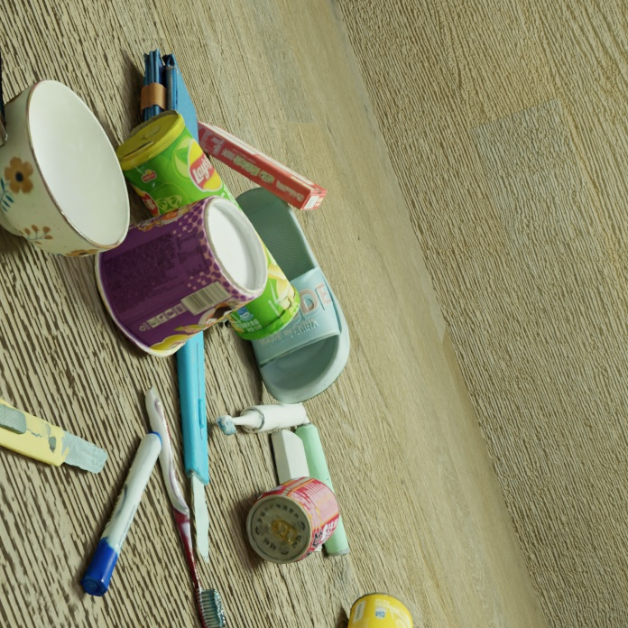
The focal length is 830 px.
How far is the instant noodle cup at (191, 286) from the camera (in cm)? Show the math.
Edges: (112, 320), (253, 226)
Physical size across the line of sight ≈ 13.2 cm
Size in the image = √((253 − 112)² + (320 − 226)²) = 169 px
Distance from the camera = focal length × physical size / size in the image = 830 × 13.2 / 169 = 64.8 cm
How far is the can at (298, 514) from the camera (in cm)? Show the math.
Edges: (247, 518), (339, 518)
Physical size across the line of sight ≈ 8.5 cm
Size in the image = 339 − 247 = 92 px
Distance from the camera = focal length × physical size / size in the image = 830 × 8.5 / 92 = 76.7 cm
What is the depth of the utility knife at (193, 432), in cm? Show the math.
Edges: (195, 335), (202, 560)
Physical size across the line of sight ≈ 18.6 cm
Size in the image = √((202 − 195)² + (560 − 335)²) = 225 px
Distance from the camera = focal length × physical size / size in the image = 830 × 18.6 / 225 = 68.6 cm
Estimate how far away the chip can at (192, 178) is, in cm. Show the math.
Edges: (143, 123), (272, 334)
Physical size across the line of sight ≈ 22.2 cm
Size in the image = √((272 − 143)² + (334 − 123)²) = 247 px
Distance from the camera = focal length × physical size / size in the image = 830 × 22.2 / 247 = 74.6 cm
